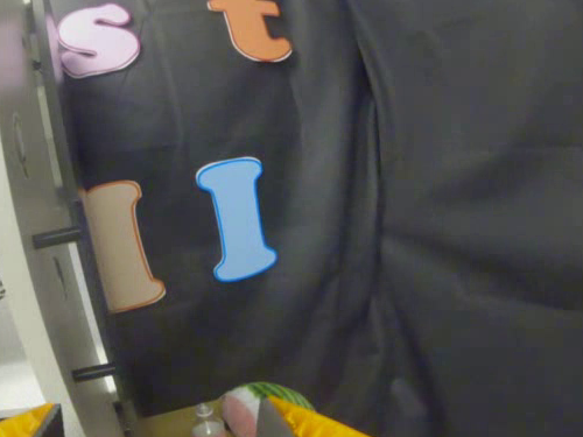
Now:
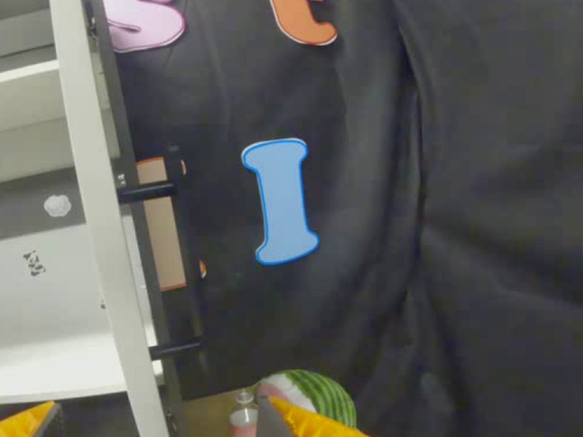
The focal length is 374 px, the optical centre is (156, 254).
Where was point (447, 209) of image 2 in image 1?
[407, 218]
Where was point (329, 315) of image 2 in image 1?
[291, 327]
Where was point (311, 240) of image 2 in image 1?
[269, 256]
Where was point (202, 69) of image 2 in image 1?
[157, 91]
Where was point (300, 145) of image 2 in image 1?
[254, 163]
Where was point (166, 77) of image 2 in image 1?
[121, 101]
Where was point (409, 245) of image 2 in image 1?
[370, 256]
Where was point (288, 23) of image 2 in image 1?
[242, 41]
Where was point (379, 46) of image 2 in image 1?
[336, 58]
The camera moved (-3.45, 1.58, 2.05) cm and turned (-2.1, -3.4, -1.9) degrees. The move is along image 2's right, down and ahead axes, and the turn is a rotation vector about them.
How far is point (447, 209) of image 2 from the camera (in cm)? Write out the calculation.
Same point in image 1: (407, 218)
Lens distortion: too large to triangulate
Depth by eye ≈ 58.7 cm
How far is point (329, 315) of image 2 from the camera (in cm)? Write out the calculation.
Same point in image 1: (291, 327)
Lens distortion: too large to triangulate
Depth by eye ≈ 70.1 cm
